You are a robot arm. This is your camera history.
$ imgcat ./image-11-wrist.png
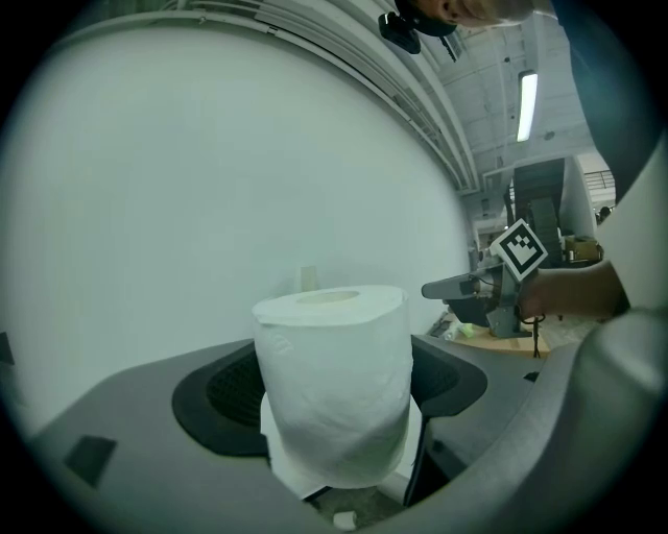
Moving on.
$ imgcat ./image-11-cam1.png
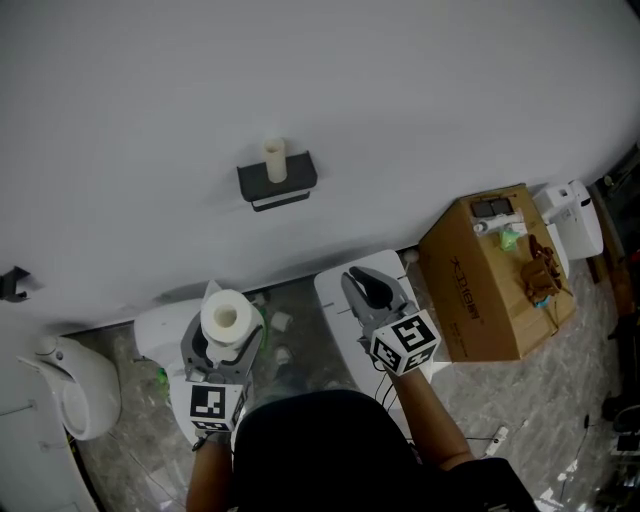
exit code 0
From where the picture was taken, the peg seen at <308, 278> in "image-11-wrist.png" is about 0.382 m away.
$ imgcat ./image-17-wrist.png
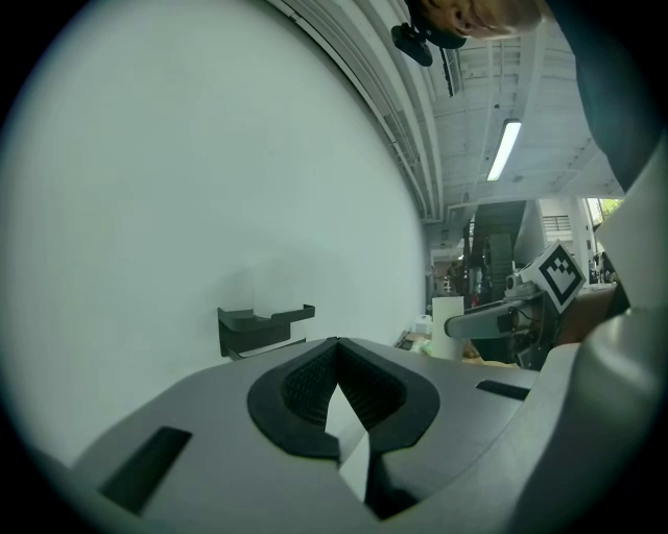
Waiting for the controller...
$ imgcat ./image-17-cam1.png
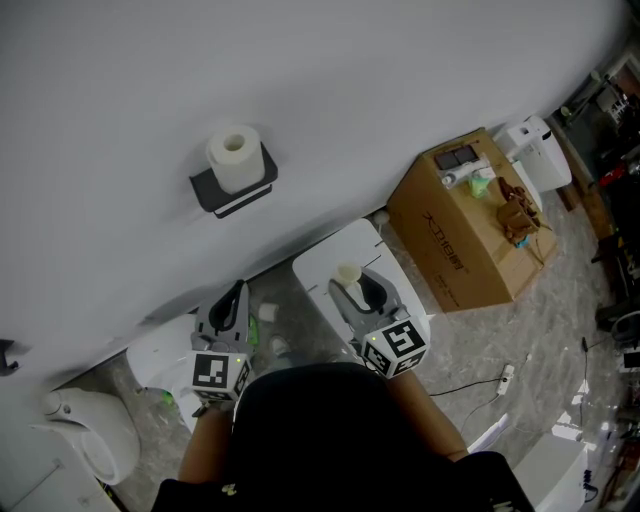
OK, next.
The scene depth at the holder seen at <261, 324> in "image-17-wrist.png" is 0.222 m.
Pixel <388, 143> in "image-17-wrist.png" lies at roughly 1.625 m from the camera.
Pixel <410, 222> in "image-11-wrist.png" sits 0.986 m from the camera.
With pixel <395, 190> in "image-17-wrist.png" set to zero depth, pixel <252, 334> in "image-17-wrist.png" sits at -1.221 m.
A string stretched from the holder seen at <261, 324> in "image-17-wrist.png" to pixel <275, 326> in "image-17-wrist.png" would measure 0.131 m.
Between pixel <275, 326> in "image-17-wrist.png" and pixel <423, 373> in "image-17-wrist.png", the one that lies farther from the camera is pixel <275, 326> in "image-17-wrist.png".
